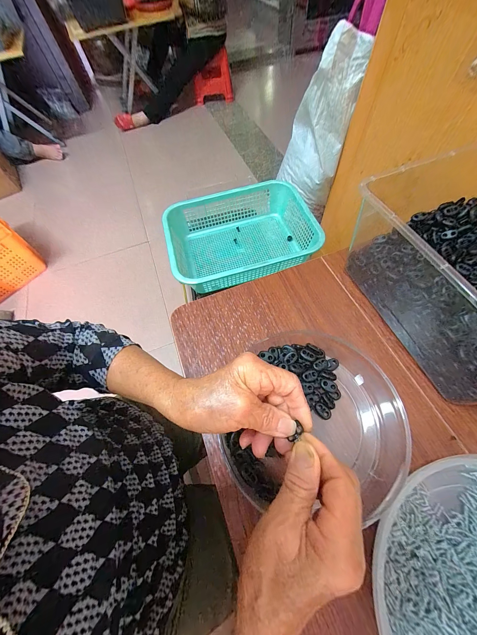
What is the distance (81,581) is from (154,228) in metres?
1.631

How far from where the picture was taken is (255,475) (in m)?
0.251

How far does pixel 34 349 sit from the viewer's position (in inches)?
9.14

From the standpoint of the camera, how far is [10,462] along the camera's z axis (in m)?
0.168

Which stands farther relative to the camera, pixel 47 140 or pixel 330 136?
pixel 47 140

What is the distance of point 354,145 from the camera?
69.9cm

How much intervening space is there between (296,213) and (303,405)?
66.8 centimetres

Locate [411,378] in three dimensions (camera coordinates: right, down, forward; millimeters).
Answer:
(239, 85, 324)

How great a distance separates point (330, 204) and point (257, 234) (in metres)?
0.322

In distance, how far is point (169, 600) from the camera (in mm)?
282

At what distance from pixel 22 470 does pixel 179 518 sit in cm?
21.6

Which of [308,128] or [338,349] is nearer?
[338,349]

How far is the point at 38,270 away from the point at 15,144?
1421mm

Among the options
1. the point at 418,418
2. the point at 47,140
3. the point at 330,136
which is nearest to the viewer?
the point at 418,418

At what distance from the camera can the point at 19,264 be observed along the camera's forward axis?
111.1 cm

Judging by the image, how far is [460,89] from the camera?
0.424m

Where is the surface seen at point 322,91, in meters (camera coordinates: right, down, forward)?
(0.230, -0.617, 0.639)

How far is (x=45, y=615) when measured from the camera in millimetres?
154

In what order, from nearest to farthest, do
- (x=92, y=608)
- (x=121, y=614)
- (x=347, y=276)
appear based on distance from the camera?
(x=92, y=608) < (x=121, y=614) < (x=347, y=276)

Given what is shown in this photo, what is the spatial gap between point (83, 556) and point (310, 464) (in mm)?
192

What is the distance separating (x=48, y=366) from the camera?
0.246 meters

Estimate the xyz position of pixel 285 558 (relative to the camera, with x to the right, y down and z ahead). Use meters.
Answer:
(0.028, 0.143, 0.139)

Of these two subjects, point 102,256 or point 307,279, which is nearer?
point 307,279
